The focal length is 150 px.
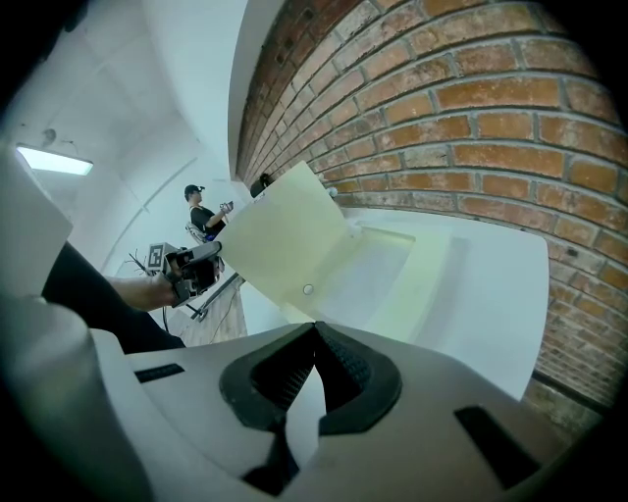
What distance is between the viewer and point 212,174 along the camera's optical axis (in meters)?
2.012

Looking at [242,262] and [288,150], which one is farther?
[288,150]

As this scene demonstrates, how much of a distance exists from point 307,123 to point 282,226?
42.8 cm

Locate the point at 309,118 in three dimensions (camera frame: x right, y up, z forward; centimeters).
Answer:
(-1.9, 47.7, 42.3)

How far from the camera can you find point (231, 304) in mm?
2288

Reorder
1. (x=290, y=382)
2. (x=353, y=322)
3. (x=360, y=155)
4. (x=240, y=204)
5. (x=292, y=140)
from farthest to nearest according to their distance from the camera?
(x=240, y=204)
(x=292, y=140)
(x=360, y=155)
(x=353, y=322)
(x=290, y=382)

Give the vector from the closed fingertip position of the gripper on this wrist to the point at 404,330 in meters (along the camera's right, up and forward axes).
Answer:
(0.159, -0.081, 0.106)

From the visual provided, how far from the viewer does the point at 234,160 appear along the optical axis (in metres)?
1.322

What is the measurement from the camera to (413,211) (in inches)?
15.85

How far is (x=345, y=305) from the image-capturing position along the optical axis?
0.328m

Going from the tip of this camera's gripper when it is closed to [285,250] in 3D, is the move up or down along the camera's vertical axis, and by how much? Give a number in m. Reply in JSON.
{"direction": "up", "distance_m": 0.057}

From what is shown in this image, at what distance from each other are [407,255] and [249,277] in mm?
393

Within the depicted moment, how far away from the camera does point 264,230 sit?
35.1 cm

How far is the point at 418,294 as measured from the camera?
24.0 cm

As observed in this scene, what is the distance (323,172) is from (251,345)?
26.62 inches

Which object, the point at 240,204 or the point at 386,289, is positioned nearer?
the point at 386,289

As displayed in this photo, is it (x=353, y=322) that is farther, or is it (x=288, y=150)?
(x=288, y=150)

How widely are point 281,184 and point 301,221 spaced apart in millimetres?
107

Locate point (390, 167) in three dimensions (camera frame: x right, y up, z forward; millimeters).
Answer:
(213, 242, 362)

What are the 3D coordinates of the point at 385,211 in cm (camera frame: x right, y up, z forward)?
(24.7, 14.4, 48.6)

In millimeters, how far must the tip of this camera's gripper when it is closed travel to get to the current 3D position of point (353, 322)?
223

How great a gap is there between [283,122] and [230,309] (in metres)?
2.605

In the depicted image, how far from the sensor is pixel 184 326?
2460mm

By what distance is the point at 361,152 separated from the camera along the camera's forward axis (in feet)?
1.298

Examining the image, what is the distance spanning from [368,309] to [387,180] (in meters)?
0.373

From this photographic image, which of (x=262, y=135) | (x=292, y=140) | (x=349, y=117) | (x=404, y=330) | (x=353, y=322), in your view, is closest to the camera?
(x=404, y=330)

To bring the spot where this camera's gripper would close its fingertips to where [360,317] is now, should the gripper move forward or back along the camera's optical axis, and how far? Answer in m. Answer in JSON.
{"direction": "forward", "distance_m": 0.184}
